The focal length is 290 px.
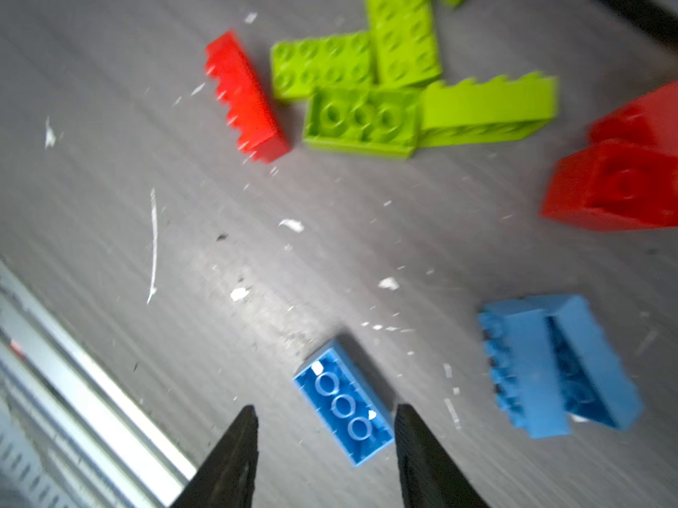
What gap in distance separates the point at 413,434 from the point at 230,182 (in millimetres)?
181

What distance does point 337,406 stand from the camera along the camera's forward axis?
0.17 m

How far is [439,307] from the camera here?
0.19 m

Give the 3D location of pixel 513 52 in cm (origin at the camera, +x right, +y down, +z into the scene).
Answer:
(10.5, -11.3, 17.5)

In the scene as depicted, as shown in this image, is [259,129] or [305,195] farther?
[305,195]

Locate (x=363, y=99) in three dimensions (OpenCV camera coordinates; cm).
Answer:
(1.4, -8.4, 16.7)

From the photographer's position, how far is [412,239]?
7.32 inches

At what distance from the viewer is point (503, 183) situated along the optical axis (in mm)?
179

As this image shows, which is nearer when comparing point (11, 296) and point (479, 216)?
point (479, 216)

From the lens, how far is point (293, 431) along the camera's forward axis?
0.658ft

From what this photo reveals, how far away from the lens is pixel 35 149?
8.55 inches

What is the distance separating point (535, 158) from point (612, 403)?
0.13 meters

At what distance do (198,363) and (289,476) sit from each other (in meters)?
0.10

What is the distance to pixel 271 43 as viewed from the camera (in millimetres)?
192

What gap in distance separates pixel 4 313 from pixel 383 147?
324 mm

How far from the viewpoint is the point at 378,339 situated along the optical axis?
0.19 metres

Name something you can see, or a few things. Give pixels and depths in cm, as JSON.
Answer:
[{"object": "upturned blue brick", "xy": [345, 404], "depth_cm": 17.6}]

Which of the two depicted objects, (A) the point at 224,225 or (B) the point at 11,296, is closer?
(A) the point at 224,225
